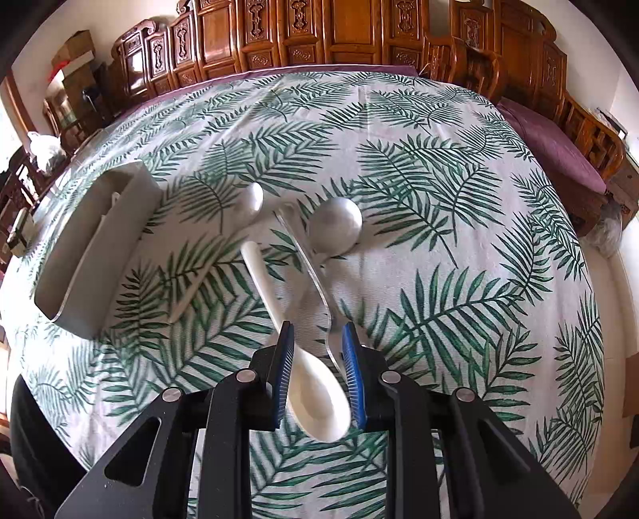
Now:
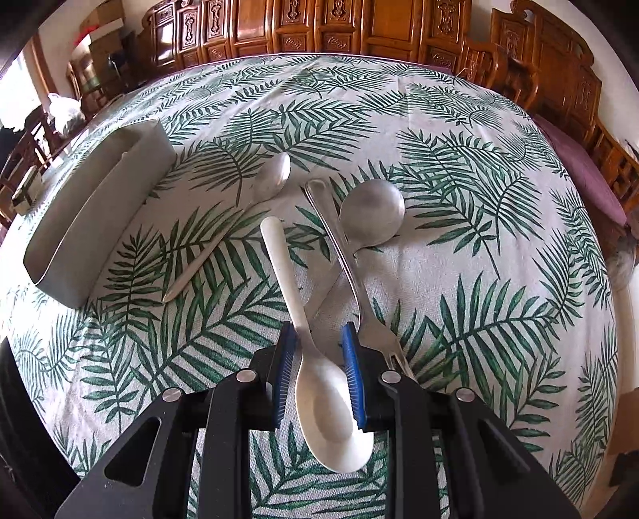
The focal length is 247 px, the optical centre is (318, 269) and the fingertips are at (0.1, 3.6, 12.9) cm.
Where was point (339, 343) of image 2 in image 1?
[316, 339]
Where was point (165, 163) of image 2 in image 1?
[153, 200]
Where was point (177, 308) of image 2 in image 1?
[181, 326]
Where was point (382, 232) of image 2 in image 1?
[343, 244]
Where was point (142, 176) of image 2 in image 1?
[135, 215]
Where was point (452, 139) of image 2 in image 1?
[409, 143]
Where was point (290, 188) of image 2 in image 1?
[264, 214]
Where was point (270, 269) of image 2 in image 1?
[253, 285]
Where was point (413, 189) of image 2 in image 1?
[372, 198]
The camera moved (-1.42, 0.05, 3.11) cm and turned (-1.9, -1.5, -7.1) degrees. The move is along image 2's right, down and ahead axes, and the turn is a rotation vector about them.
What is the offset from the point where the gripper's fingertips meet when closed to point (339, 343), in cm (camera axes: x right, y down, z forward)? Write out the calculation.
Match in image 1: (316, 339)
Lens distortion: small
Corrected for the turn = (316, 339) rotated by (1.9, 1.5, 7.1) degrees = (314, 330)
Disparity in x = 314 - 339 = -25 px
Pixels from centre = 314 - 318 = -4 px
Depth = (focal length * move right - pixels from centre * move ahead) / disparity = (247 * (-1.42) - (-4) * 3.11) / (-25) = (-350.74 - (-12.44)) / (-25) = -338.3 / (-25) = 13.5 cm
Right of the camera = (x - centre x) * depth / focal length = (339 - 318) * 13.5 / 247 = 1.1 cm
Down from the camera = (y - centre y) * depth / focal length = (343 - 269) * 13.5 / 247 = 4.0 cm
Offset = (right, down, depth) - fingertips = (1.1, 4.0, 13.5) - (0.1, 3.6, 12.9) = (1.0, 0.4, 0.6) cm
Would the fingertips close on that exact spot? maybe
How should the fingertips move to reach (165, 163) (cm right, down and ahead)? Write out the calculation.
Match in image 1: (153, 200)
Lens distortion: too large to triangulate
Depth ≈ 20.7 cm
Right of the camera ≈ -16.2 cm
Down from the camera ≈ -11.3 cm
Offset = (right, down, depth) - fingertips = (-16.2, -11.3, 20.7) - (0.1, 3.6, 12.9) = (-16.3, -14.9, 7.8) cm
Would the fingertips close on that exact spot? no
